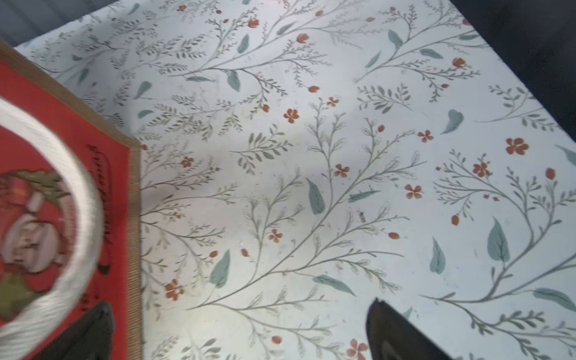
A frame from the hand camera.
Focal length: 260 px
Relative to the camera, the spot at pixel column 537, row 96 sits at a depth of 12 inches.
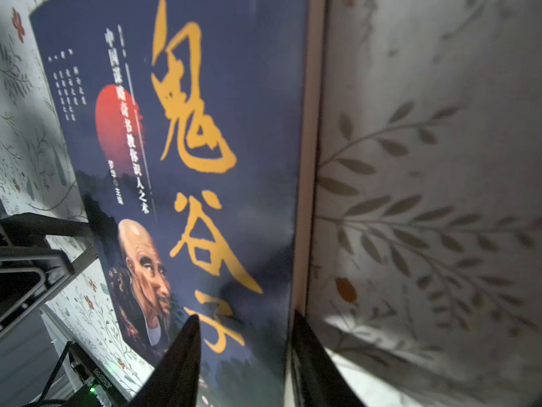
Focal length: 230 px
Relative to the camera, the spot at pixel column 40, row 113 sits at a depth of 6 inches.
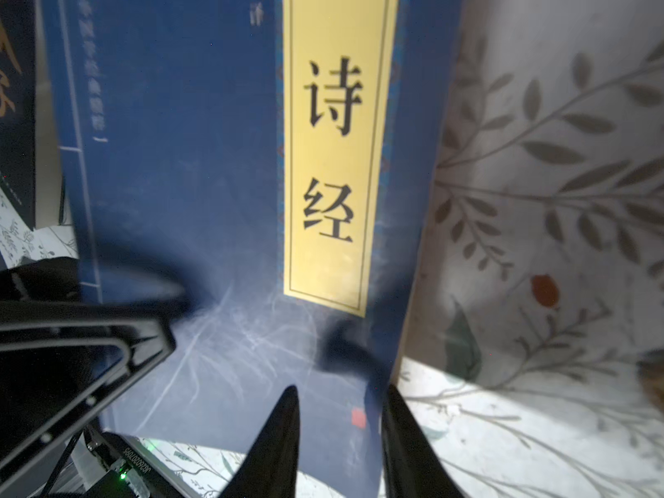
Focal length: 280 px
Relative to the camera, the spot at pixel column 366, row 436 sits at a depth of 4 inches.
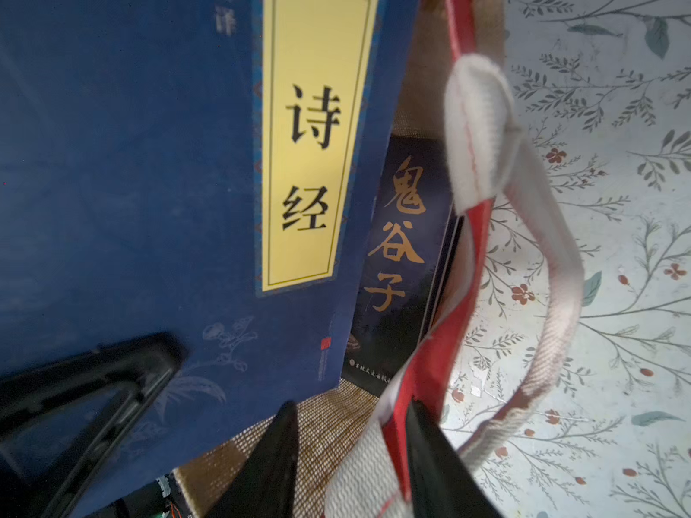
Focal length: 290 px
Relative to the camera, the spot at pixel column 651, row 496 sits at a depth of 9 inches.
